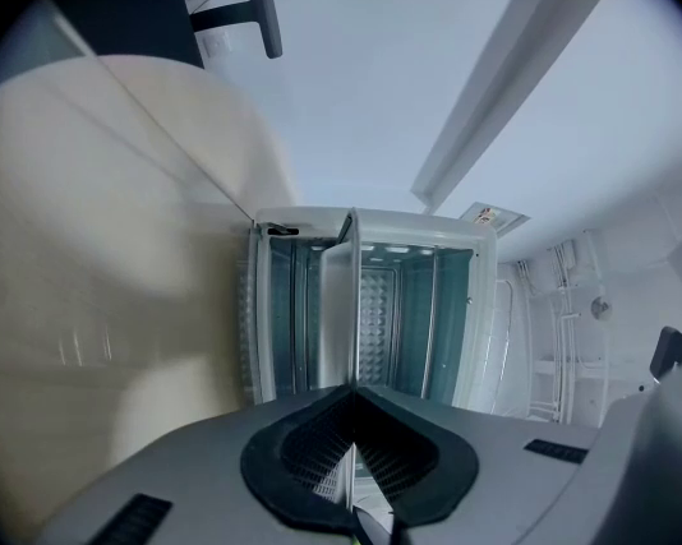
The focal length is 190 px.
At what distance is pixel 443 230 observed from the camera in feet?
0.569

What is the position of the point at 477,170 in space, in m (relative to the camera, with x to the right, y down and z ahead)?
(0.691, -0.545, 0.807)

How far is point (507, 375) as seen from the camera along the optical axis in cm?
153.1

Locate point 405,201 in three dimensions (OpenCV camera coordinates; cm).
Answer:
(43.8, -50.0, 125.2)

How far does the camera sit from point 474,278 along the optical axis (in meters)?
0.186

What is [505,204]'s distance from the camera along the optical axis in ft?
3.307

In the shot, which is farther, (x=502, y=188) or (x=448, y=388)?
(x=502, y=188)

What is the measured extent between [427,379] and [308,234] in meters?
0.261

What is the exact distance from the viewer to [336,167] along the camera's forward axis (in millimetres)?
1108

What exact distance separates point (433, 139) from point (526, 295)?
7.007 ft

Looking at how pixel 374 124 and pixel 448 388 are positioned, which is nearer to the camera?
pixel 448 388

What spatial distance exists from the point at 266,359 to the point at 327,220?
0.147 metres

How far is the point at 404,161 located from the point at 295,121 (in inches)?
24.83

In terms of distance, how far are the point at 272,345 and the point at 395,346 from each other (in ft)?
1.014

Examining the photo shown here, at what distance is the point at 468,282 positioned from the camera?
0.633 ft

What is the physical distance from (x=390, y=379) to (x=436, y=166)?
1.189 metres

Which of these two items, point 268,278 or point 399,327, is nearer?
point 268,278

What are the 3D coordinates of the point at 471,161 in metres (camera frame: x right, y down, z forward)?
(0.649, -0.579, 0.788)

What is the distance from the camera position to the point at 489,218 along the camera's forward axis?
1.231 meters

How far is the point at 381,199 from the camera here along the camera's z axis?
4.287ft

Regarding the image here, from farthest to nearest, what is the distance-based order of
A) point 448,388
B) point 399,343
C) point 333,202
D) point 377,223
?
point 333,202
point 399,343
point 448,388
point 377,223

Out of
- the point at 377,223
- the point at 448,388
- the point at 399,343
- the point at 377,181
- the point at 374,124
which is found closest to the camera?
the point at 377,223

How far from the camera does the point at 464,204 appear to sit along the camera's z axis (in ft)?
3.557
